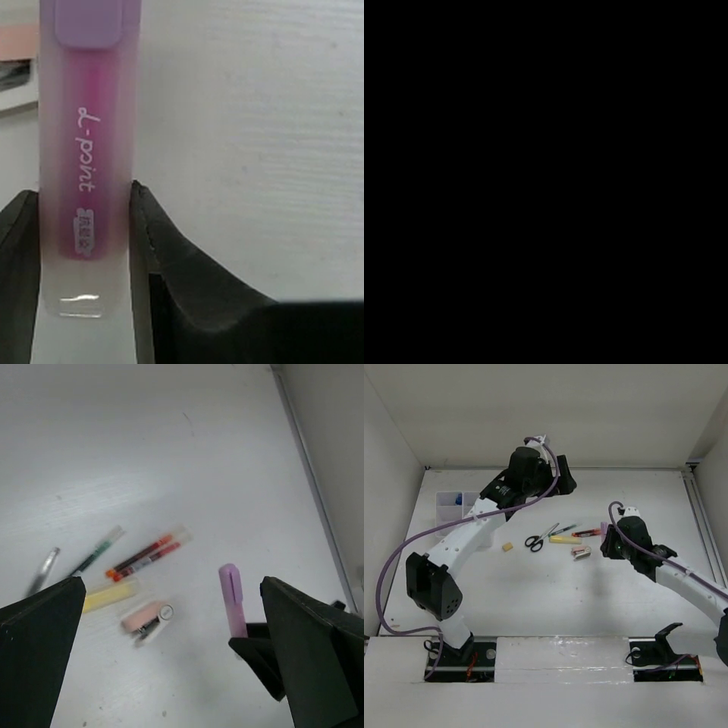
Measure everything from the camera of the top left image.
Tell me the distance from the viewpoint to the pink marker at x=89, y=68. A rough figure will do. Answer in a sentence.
It's 12 cm away.

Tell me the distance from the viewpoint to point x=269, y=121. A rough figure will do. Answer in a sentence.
It's 25 cm away.

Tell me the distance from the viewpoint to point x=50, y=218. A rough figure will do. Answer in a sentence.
It's 14 cm away.

